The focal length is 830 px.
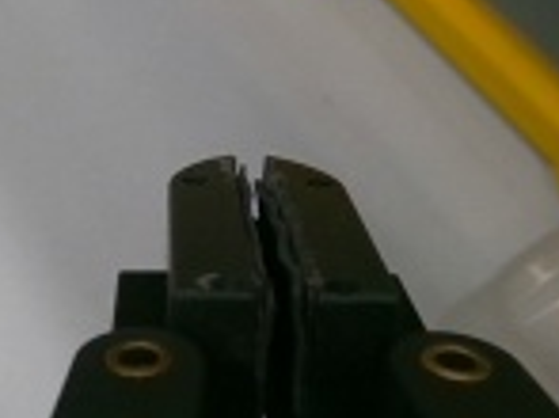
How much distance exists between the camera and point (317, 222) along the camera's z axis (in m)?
0.090

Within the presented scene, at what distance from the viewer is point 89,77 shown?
0.241 meters

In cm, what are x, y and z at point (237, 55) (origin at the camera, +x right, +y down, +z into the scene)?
(-1.3, -4.6, 24.6)

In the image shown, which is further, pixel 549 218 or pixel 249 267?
pixel 549 218

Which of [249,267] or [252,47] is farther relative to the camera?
[252,47]

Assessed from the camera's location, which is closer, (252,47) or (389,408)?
(389,408)

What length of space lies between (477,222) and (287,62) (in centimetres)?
7.0

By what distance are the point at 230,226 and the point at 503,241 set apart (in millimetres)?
154

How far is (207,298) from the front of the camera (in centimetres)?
7.6

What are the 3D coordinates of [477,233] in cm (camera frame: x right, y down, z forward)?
(5.1, 0.6, 22.9)

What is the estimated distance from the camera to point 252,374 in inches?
3.07

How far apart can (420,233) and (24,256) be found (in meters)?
0.107

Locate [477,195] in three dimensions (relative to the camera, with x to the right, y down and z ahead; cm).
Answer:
(5.2, -0.4, 23.3)

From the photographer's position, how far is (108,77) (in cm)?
24.2

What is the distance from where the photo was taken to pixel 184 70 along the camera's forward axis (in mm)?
243

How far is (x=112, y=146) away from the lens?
23.3 cm

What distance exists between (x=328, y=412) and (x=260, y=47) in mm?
181

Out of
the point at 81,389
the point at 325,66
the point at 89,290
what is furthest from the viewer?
the point at 325,66

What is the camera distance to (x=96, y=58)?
0.244 metres

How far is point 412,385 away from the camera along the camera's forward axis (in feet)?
0.232

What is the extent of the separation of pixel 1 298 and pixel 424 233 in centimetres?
11.4

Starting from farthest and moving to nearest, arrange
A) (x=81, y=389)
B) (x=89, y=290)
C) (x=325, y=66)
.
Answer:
(x=325, y=66) > (x=89, y=290) > (x=81, y=389)

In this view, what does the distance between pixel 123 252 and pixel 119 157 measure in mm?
29
